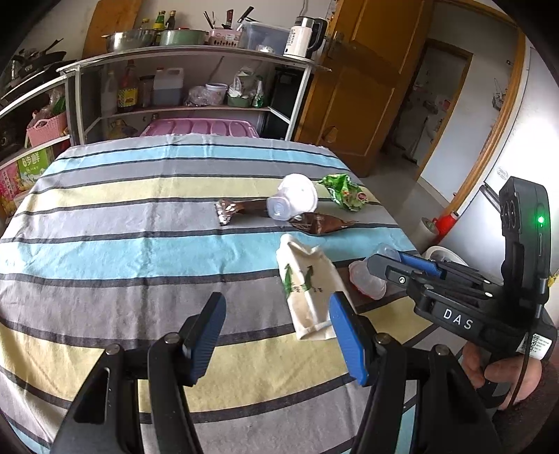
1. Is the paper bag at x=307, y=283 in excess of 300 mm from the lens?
nope
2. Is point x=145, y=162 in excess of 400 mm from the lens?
nope
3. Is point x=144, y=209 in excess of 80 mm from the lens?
yep
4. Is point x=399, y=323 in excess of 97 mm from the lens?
yep
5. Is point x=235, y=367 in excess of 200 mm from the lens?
nope
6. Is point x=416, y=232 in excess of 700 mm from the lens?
yep
